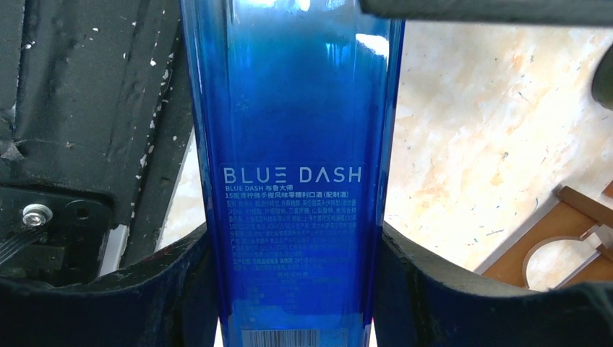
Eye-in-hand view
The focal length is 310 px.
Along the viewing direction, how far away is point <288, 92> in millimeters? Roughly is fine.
85 millimeters
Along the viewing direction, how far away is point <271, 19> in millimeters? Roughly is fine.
78 millimeters
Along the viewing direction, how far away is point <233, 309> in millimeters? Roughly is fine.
113 millimeters
